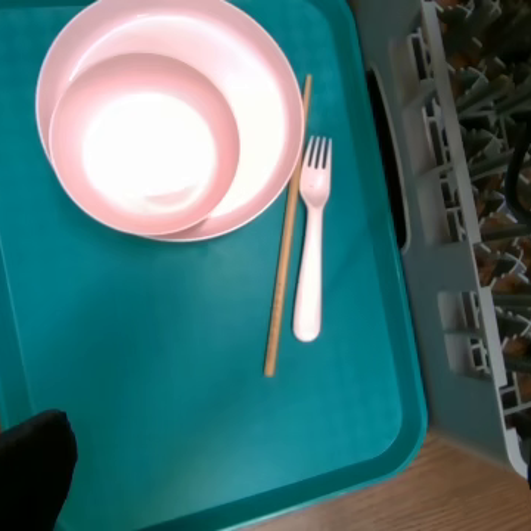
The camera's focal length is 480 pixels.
Swinging the camera left or right: which one points it more away from the teal tray @ x=127, y=316?
right

Suppose two copies of the teal tray @ x=127, y=316 slid sideways at the same speed in opposite directions. Which way, left or right, is the one that exits the photo first going?
left

